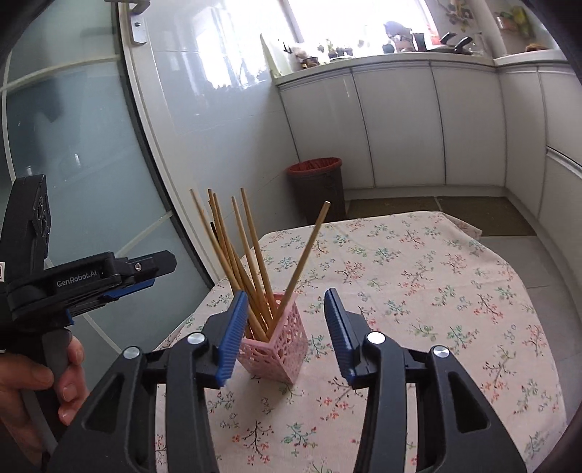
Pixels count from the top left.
> Is the camera more than 0.4 m away from the spot at pixel (357, 410)?
A) Yes
B) No
B) No
> The spot at pixel (442, 350) is how far from the camera?
A) 0.066 m
B) 0.096 m
A) 0.066 m
> Estimate the distance between the camera and the spot at pixel (234, 285).
A) 0.063 m
B) 0.244 m
C) 0.124 m
B) 0.244 m
